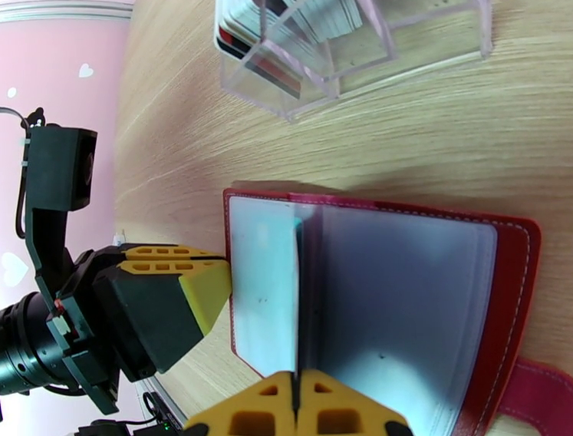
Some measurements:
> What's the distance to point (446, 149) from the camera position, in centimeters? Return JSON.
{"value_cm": 8.9}
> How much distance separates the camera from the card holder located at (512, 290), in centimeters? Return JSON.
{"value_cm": 6.8}
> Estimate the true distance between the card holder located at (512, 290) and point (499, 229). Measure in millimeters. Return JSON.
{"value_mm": 17}
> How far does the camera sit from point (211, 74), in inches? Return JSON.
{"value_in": 8.1}
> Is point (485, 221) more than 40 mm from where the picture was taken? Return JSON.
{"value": true}
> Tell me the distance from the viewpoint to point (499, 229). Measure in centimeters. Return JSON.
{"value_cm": 7.1}
